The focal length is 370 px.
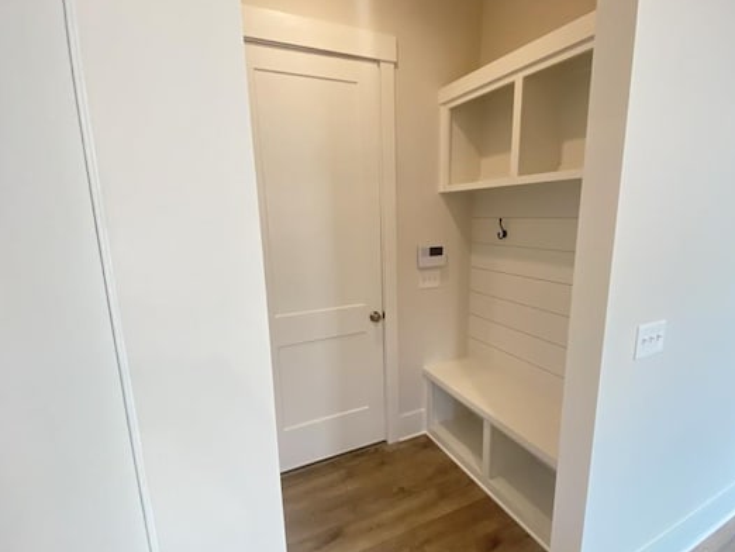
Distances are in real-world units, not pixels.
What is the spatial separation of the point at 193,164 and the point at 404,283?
1.78 metres

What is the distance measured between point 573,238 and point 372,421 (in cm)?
164

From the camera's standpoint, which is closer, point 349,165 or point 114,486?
point 114,486

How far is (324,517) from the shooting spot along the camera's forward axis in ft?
6.24

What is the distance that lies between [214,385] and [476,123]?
222cm

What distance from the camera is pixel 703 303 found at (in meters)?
1.29

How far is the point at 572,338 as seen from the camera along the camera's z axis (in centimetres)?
120

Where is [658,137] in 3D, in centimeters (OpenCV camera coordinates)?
(85, -40, 104)

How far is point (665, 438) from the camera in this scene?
4.40 ft

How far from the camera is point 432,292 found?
8.04 ft

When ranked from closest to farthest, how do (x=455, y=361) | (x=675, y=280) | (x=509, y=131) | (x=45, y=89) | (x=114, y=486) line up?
(x=45, y=89), (x=114, y=486), (x=675, y=280), (x=509, y=131), (x=455, y=361)

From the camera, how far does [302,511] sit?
1.96 metres

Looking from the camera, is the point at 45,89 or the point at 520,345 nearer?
the point at 45,89

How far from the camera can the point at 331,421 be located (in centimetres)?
232

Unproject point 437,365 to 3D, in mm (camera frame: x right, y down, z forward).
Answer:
(490, 616, 2519)

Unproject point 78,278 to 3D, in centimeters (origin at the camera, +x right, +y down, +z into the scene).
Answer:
(-46, 0, 63)

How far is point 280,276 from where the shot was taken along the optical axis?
208 centimetres

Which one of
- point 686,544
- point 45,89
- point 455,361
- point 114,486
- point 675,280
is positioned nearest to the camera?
point 45,89

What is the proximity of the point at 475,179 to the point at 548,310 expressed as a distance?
0.95 meters

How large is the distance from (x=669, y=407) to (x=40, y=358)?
1828 millimetres

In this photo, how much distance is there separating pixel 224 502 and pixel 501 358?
1933mm

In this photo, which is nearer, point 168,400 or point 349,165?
point 168,400

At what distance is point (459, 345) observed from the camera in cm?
261
